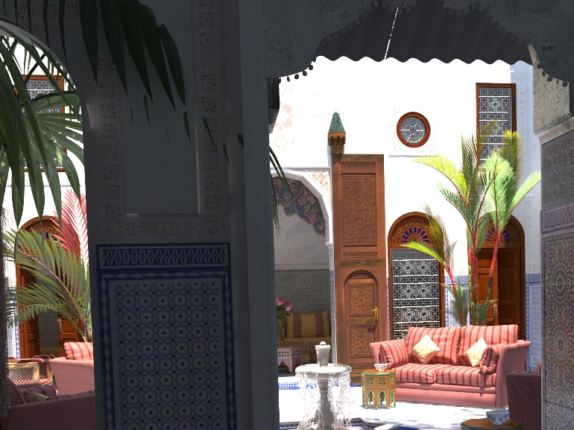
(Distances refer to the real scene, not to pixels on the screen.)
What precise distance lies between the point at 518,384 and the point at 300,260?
6.12 metres

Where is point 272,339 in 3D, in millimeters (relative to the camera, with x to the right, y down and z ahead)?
(-49, 403, 2102)

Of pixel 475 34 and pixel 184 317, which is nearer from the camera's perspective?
pixel 184 317

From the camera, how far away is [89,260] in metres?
2.23

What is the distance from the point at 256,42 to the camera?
2227mm

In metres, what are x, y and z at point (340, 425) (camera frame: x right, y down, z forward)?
(0.37, 1.47, 4.43)

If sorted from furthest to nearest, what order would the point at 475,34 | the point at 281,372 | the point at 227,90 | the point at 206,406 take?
1. the point at 281,372
2. the point at 475,34
3. the point at 227,90
4. the point at 206,406

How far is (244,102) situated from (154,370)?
982 mm

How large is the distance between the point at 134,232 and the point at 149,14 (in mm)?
758

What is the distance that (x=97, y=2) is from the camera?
2482mm

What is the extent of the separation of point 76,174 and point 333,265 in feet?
12.6

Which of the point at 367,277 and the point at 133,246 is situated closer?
the point at 133,246

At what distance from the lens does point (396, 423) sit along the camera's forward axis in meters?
4.57

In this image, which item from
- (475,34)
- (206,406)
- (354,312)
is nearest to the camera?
(206,406)

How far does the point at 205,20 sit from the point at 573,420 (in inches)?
77.1

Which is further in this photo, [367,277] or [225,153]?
[367,277]

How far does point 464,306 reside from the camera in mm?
6501

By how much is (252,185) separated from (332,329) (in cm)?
529

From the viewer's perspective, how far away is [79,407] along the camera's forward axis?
3.03m

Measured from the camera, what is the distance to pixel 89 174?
233 cm

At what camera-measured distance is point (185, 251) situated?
7.87 feet

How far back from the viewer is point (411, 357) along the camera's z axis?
245 inches

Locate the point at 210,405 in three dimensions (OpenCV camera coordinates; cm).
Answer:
(-28, 70, 233)
